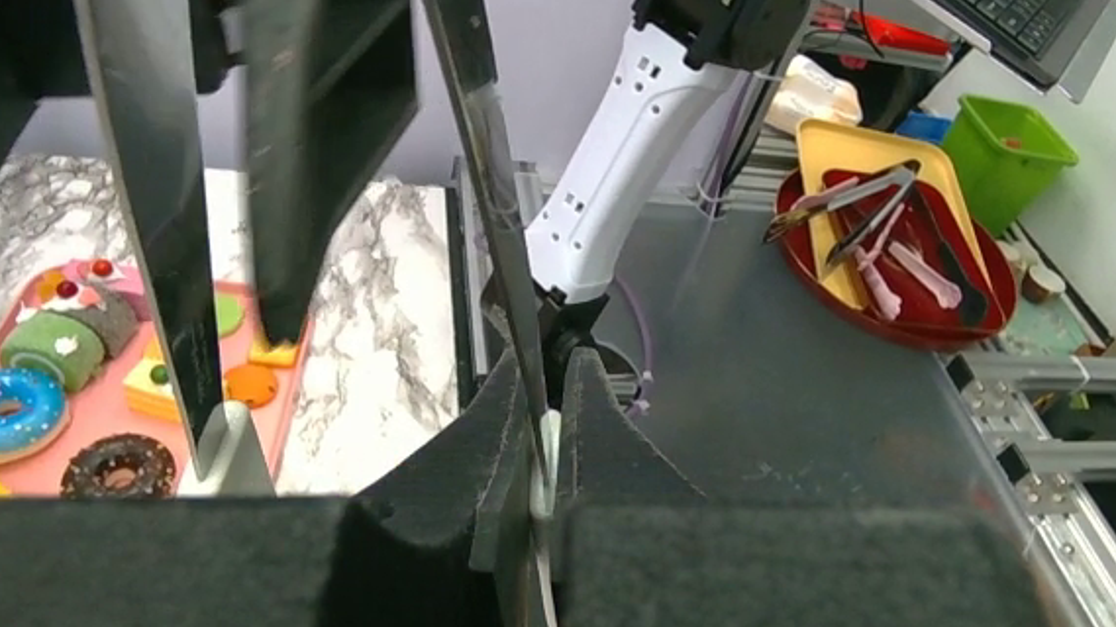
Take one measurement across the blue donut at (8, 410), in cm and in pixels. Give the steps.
Physical span ~ 6.3 cm
Opposite edges: (10, 369), (10, 459)
Apparent span = 459 - 369 = 90 px
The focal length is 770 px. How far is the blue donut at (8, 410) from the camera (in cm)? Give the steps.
Distance = focal length * physical span / apparent span = 770 * 6.3 / 90 = 53.9 cm
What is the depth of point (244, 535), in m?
0.033
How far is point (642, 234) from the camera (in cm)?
85.8
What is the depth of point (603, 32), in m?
0.777
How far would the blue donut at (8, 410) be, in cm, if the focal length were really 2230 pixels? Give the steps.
Distance = focal length * physical span / apparent span = 2230 * 6.3 / 90 = 156.1 cm
